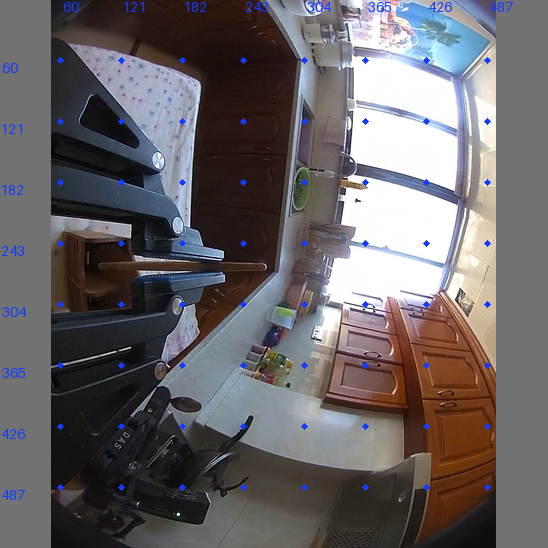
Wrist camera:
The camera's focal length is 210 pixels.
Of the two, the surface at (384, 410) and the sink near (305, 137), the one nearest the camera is the surface at (384, 410).
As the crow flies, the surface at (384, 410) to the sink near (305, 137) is 176.7 cm.
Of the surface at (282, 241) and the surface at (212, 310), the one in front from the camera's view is the surface at (212, 310).
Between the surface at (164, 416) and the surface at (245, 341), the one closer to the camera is the surface at (164, 416).
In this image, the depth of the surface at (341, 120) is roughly 134.5 cm.
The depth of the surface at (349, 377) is 89.1 cm.
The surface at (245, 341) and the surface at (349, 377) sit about 56.0 cm from each other.
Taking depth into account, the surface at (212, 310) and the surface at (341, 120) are 164.7 cm apart.
